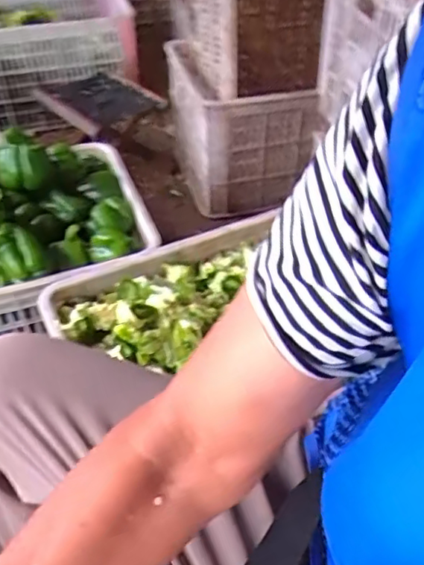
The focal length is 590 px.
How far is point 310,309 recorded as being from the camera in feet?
0.855

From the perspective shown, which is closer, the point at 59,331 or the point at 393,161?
the point at 393,161

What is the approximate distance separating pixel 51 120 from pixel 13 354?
52.85 inches

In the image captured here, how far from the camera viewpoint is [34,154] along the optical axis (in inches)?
37.30

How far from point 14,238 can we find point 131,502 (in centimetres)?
61.0

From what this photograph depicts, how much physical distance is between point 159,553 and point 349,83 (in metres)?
0.908

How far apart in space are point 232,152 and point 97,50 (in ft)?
2.117

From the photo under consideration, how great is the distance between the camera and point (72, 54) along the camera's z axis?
65.76 inches

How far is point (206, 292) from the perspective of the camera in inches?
33.52

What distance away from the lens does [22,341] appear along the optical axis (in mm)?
496

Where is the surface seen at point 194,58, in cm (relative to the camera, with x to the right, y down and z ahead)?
(-4.0, -52.8, 141.8)

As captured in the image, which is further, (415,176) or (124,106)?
(124,106)

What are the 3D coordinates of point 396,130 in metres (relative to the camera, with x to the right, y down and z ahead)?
(0.069, -0.056, 0.219)

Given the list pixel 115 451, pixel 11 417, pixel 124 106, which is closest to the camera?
pixel 115 451

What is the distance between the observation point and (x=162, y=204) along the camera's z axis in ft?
4.704

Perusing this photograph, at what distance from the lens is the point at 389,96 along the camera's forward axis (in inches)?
8.79

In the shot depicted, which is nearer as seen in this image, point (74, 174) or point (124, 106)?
point (74, 174)

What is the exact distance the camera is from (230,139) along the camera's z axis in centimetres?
129.1

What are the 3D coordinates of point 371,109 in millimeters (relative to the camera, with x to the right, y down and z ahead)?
(61, -66, 227)

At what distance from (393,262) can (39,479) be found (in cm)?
36.2

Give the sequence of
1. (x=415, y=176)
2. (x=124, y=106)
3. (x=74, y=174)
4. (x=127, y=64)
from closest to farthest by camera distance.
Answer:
1. (x=415, y=176)
2. (x=74, y=174)
3. (x=124, y=106)
4. (x=127, y=64)

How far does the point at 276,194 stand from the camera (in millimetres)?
1406

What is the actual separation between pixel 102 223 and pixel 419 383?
771 mm
